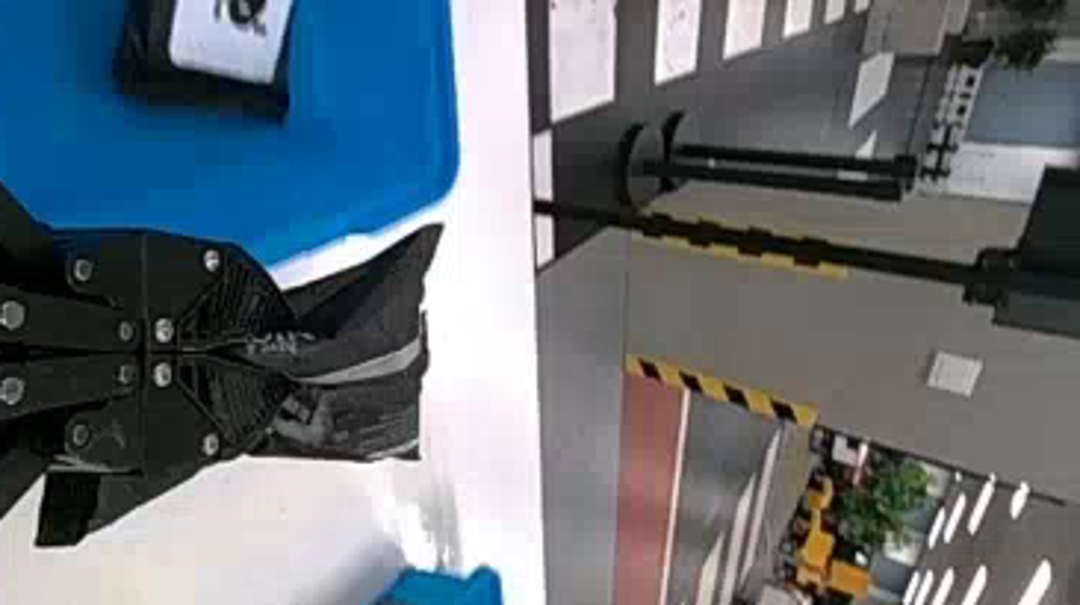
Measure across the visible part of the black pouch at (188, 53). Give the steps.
True span ≈ 7.2 cm
Edge pixels: (119, 50), (287, 59)
Span in pixels = √((287 - 119)² + (59 - 50)²) = 168 px
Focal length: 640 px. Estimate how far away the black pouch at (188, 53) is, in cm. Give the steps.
Distance from the camera = focal length × true span / span in pixels = 640 × 7.2 / 168 = 27.4 cm
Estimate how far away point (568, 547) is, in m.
2.911
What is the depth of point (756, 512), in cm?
675.8
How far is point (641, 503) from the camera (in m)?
3.604
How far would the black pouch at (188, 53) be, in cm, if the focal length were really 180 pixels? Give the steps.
Distance from the camera = focal length × true span / span in pixels = 180 × 7.2 / 168 = 7.7 cm
